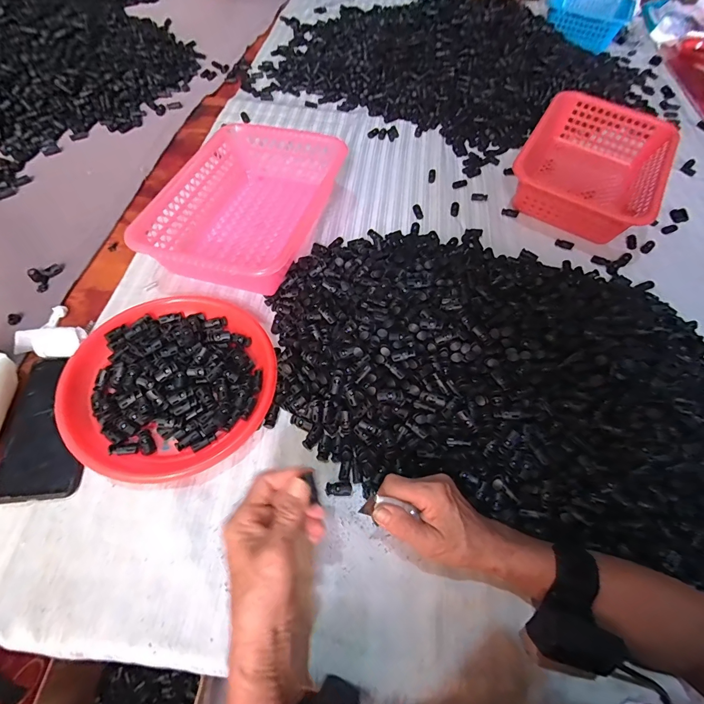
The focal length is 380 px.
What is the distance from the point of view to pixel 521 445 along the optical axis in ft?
1.279

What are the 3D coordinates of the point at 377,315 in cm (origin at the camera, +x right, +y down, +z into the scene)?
(3.0, -4.3, 44.7)

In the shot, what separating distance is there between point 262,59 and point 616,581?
1133 mm

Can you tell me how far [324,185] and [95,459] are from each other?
19.86 inches

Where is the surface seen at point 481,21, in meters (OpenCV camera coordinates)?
(0.263, -0.669, 0.764)

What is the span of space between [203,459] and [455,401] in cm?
27.6

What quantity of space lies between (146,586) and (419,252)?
515 millimetres

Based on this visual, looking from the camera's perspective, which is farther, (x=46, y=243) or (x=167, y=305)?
(x=46, y=243)

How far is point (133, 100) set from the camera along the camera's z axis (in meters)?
0.729

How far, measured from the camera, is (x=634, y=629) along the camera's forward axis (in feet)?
1.041

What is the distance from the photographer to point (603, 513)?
36.9cm

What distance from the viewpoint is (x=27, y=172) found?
62.1cm

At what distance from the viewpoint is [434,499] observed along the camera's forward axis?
32.8cm

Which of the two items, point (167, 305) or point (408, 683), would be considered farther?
point (167, 305)

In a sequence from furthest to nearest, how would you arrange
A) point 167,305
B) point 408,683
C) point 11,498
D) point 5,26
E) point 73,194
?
point 5,26
point 73,194
point 167,305
point 11,498
point 408,683

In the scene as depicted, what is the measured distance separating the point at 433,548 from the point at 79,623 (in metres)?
0.316

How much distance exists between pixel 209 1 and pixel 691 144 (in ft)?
4.191

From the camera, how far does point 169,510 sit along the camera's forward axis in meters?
0.379

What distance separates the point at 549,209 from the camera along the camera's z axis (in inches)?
23.52

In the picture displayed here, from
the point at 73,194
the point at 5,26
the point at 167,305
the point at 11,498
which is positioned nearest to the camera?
the point at 11,498

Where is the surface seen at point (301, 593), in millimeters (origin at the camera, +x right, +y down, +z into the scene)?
(-47, 224, 350)

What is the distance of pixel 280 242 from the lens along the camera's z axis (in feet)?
1.840

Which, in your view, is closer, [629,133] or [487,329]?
[487,329]
